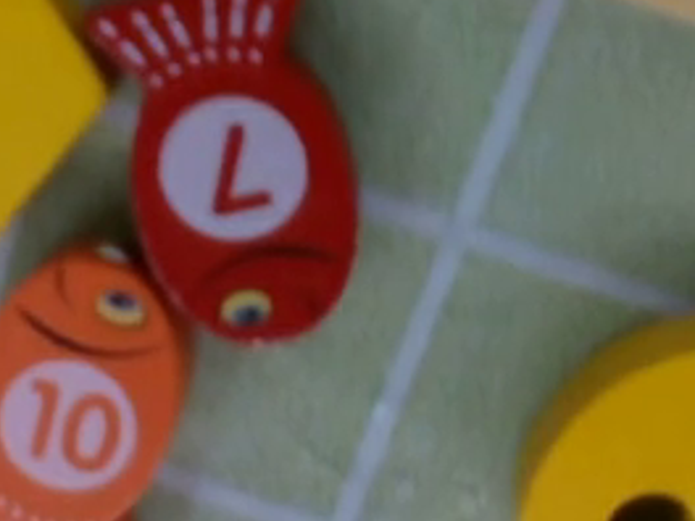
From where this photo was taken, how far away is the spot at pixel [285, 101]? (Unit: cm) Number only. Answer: 16.4
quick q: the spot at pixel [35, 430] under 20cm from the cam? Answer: Yes
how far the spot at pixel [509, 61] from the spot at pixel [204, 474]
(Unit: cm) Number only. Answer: 6.0
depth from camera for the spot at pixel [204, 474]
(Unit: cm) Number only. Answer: 18.7
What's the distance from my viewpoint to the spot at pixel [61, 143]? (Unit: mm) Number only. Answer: 167
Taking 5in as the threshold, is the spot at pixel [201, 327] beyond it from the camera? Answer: Yes
